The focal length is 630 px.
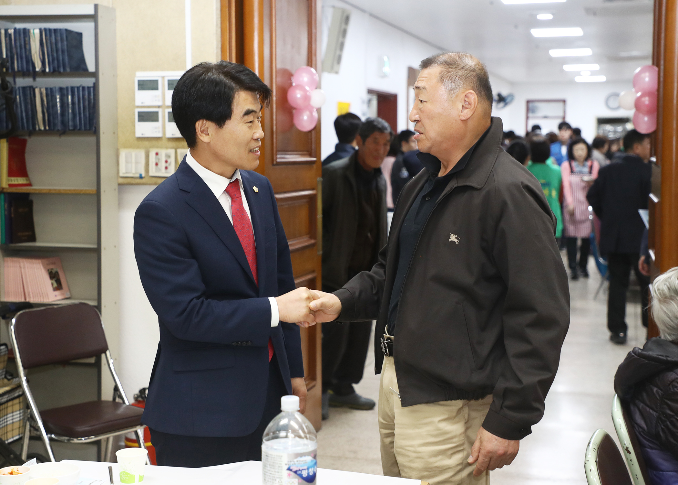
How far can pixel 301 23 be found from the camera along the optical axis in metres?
3.54

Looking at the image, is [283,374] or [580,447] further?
[580,447]

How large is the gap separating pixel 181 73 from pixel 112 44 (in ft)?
1.29

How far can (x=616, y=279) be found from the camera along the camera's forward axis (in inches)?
223

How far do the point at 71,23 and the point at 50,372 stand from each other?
188cm

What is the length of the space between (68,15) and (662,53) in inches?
111

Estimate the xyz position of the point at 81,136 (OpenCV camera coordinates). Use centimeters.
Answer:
(-142, -58, 349)

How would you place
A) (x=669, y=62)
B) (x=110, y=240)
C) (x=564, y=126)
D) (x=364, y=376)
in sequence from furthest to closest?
(x=564, y=126) → (x=364, y=376) → (x=110, y=240) → (x=669, y=62)

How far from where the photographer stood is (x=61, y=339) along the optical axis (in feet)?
9.95

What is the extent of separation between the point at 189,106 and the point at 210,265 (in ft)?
1.51

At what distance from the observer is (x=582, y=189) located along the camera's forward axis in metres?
8.02

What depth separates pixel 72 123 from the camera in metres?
3.19

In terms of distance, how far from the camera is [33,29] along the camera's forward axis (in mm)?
3164

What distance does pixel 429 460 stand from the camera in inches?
68.7

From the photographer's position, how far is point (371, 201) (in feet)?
13.8

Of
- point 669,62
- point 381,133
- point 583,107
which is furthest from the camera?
point 583,107

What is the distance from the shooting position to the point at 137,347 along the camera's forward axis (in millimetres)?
3377

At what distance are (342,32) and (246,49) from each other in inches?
179

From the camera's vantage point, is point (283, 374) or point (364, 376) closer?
point (283, 374)

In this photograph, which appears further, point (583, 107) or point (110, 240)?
point (583, 107)

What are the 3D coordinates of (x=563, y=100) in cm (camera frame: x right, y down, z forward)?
(693, -437, 1956)

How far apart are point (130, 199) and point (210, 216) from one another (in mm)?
1736

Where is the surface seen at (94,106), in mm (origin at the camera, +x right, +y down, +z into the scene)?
(-1216, -676, 3148)
